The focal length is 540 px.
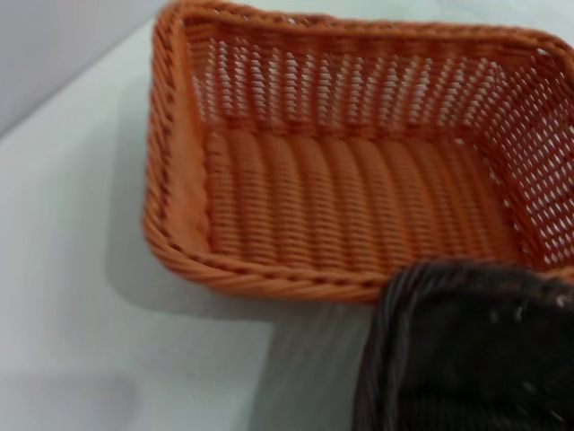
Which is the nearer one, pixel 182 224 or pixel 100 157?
pixel 182 224

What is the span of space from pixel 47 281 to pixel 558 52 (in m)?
0.364

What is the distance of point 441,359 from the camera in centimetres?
29.9

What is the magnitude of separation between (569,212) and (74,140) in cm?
34.0

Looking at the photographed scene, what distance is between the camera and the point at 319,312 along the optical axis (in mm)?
344

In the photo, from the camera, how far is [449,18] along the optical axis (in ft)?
1.746

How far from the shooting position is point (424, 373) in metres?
0.305

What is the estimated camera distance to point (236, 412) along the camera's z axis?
0.998ft

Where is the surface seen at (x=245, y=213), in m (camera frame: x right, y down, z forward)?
(-0.024, -0.003, 0.365)

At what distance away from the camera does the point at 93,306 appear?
12.81 inches

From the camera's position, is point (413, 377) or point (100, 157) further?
point (100, 157)

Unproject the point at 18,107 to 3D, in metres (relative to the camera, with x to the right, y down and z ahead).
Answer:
(-0.178, -0.075, 0.375)

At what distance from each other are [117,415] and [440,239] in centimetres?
23.3

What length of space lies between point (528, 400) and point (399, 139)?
204 millimetres

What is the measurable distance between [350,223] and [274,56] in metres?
0.125

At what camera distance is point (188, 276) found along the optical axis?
25.1 cm

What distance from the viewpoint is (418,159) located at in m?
0.416

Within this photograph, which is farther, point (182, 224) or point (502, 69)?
point (502, 69)

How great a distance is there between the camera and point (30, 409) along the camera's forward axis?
291 millimetres

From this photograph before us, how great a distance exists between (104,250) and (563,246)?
0.980 feet

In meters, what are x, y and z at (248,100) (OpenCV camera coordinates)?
(-0.023, -0.085, 0.394)
